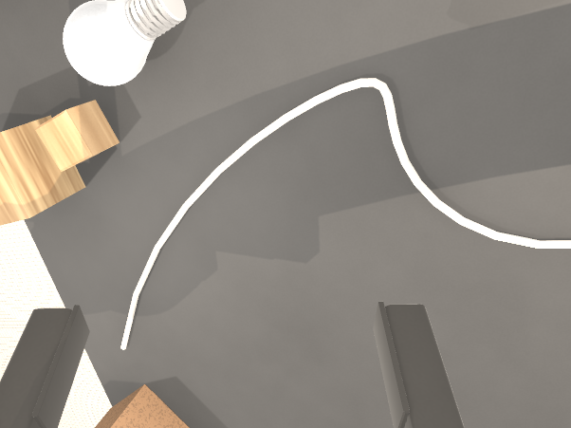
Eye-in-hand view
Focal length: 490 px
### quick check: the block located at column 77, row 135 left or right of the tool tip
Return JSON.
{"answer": "left"}

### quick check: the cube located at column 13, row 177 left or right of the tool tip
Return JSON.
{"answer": "left"}

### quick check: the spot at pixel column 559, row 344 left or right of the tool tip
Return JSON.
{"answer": "right"}

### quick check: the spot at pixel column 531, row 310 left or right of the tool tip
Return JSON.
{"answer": "right"}

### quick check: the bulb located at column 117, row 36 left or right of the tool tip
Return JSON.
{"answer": "left"}

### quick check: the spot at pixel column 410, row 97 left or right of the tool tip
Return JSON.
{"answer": "right"}

